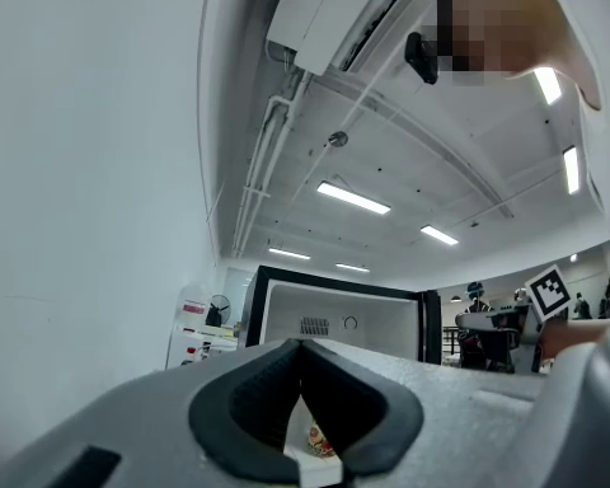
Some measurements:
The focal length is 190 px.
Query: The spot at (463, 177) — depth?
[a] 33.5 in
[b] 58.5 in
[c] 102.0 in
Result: [c]
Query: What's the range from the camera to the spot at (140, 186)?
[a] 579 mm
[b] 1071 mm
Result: [a]
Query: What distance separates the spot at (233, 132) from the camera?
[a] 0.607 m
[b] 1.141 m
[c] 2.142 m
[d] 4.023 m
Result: [c]
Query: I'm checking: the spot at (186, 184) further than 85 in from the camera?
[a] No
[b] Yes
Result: [a]
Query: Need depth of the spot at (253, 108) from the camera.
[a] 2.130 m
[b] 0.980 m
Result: [a]
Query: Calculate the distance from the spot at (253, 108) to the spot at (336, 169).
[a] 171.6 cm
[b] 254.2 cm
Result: [a]
